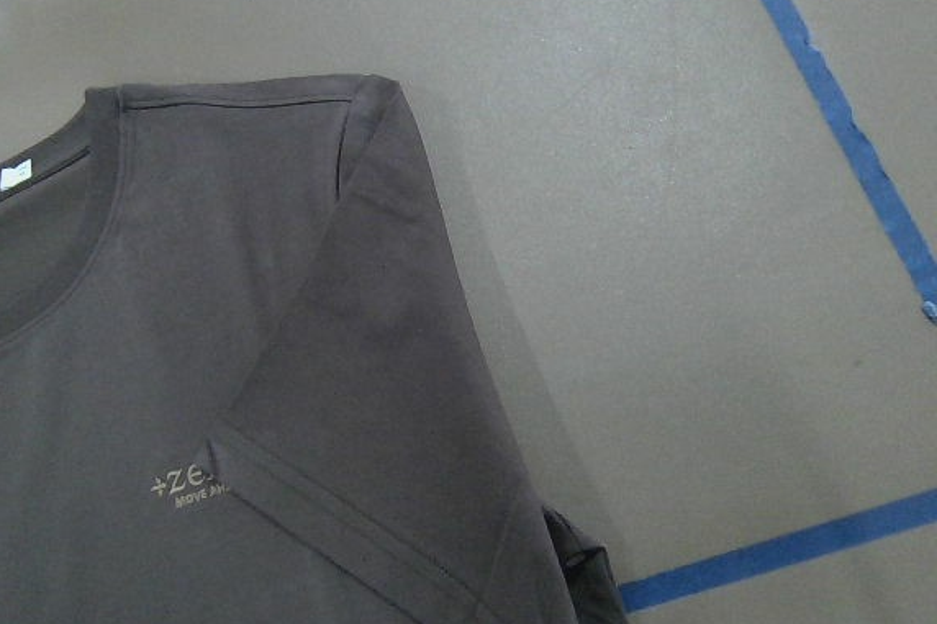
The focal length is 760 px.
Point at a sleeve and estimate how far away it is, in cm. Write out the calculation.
Position in the image: (364, 434)
Edges: (209, 473), (490, 381)
Span in pixels = √((490 - 209)² + (473 - 381)²) = 296 px
Actual span ≈ 12.8 cm
Distance = focal length × actual span / span in pixels = 760 × 12.8 / 296 = 32.9 cm
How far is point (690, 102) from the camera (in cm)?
31.1
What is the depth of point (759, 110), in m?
0.303
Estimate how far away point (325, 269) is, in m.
0.339
